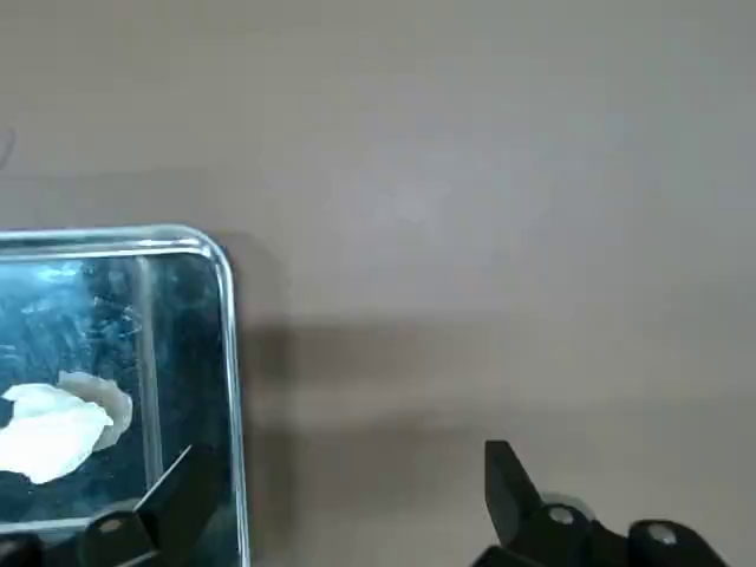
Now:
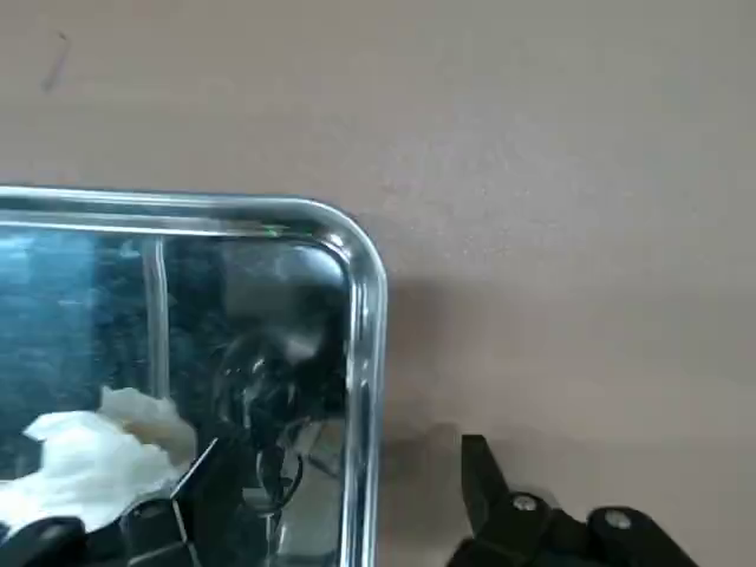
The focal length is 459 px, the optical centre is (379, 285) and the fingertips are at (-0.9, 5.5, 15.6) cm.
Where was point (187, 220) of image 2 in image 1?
[101, 246]
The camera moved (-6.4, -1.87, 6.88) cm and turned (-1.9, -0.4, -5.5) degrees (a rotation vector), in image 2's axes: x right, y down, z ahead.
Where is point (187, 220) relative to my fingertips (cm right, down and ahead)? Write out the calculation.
Same point in image 1: (101, 246)
Lens distortion: small
Without the rotation = (101, 246) rotated by (1.9, 0.4, 5.5) degrees = (110, 204)
Shift in x = 110 − 187 = -77 px
Pixels from centre = 110 − 379 = -269 px
Depth = (focal length × move right − pixels from centre × move ahead) ÷ shift = (459 × (-6.4) − (-269) × 6.88) ÷ (-77) = (-2937.6 − (-1850.72)) ÷ (-77) = -1086.88 ÷ (-77) = 14.1 cm
Right of the camera = (x − centre x) × depth ÷ focal length = (187 − 379) × 14.1 ÷ 459 = -5.9 cm
Down from the camera = (y − centre y) × depth ÷ focal length = (220 − 285) × 14.1 ÷ 459 = -2.0 cm
Offset = (right, down, depth) − fingertips = (-5.9, -2.0, 14.1) − (-0.9, 5.5, 15.6) = (-5.0, -7.5, -1.5) cm
Between the fingers? no
